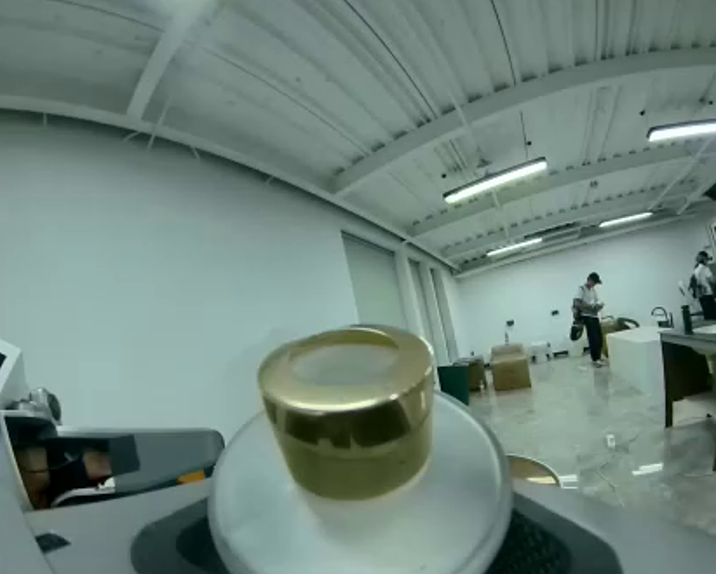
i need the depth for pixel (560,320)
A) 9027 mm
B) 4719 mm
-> B
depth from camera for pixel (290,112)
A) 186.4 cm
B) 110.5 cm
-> A
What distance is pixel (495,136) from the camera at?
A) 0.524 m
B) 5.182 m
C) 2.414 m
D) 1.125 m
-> C
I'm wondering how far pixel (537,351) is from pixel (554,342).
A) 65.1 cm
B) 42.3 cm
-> B
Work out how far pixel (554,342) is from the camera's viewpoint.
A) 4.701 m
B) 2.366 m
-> A
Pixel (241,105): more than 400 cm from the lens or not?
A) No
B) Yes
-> A
